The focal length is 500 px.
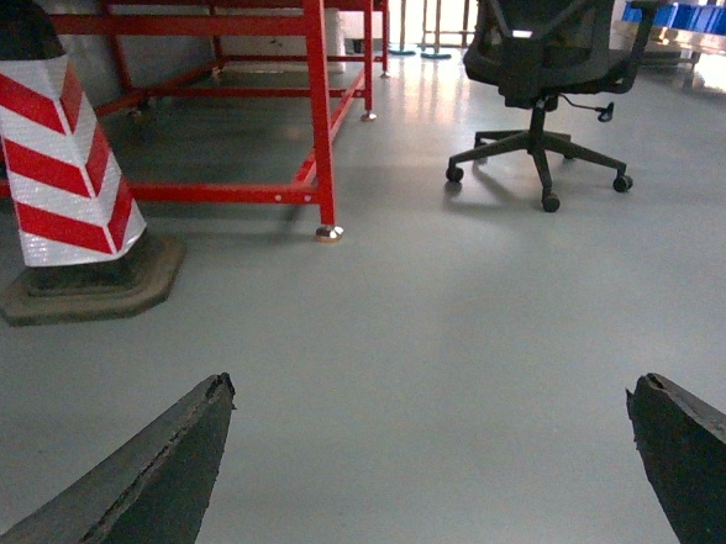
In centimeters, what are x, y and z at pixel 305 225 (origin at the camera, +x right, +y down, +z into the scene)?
(-17.4, -14.2, 151.4)

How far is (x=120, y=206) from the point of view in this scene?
46.02 inches

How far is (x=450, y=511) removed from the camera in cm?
69.7

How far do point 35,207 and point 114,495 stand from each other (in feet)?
3.938

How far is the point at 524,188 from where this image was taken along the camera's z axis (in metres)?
1.770

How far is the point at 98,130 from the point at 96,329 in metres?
0.445

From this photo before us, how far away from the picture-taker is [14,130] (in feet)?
3.286

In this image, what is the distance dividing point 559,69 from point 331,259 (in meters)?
0.889

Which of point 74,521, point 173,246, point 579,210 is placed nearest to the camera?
point 74,521

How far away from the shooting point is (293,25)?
3.679 feet

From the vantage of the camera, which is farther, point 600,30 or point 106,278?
point 600,30

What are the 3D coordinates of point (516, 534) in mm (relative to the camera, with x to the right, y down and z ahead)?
(211, 362, 663)

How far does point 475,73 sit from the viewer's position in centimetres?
164.3

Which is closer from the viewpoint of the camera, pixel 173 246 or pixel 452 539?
pixel 452 539

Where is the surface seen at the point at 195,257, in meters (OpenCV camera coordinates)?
(-0.449, -0.039, 1.348)

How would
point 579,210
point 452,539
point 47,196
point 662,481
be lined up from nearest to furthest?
point 662,481
point 452,539
point 47,196
point 579,210

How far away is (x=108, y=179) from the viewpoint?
44.53 inches

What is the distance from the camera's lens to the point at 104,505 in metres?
0.067

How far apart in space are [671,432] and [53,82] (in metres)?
1.184

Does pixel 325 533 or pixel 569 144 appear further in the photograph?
pixel 569 144

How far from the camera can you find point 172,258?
1.287 meters

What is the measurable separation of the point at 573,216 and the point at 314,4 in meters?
0.994

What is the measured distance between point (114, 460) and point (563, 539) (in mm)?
738
